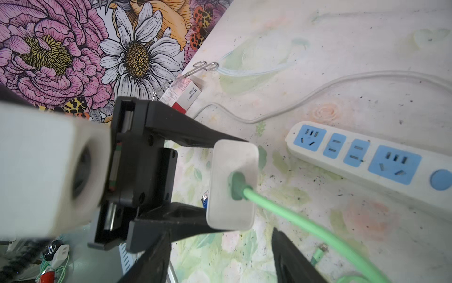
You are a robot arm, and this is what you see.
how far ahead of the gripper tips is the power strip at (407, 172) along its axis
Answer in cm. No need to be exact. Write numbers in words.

eight centimetres

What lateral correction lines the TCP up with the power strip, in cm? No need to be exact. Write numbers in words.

twenty centimetres right

